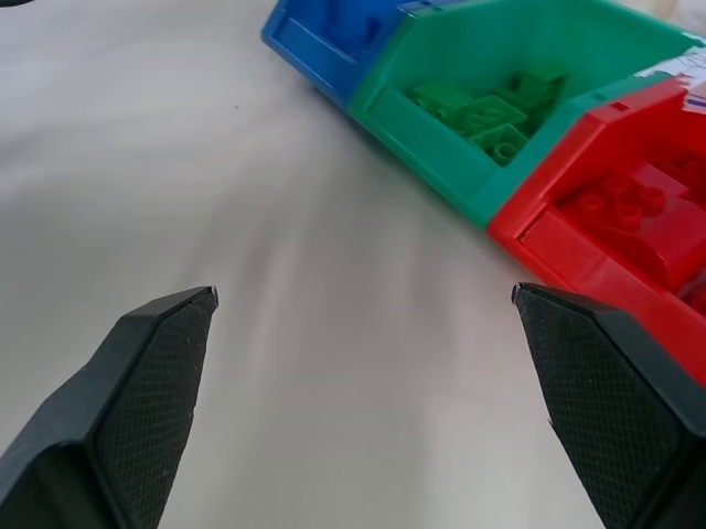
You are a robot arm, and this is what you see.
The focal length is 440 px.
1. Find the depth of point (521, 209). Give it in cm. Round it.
19
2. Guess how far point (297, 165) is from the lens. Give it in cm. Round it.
27
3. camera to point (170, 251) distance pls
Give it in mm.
219
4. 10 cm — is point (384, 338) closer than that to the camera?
no
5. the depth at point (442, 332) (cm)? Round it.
19
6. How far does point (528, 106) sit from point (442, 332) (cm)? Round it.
19
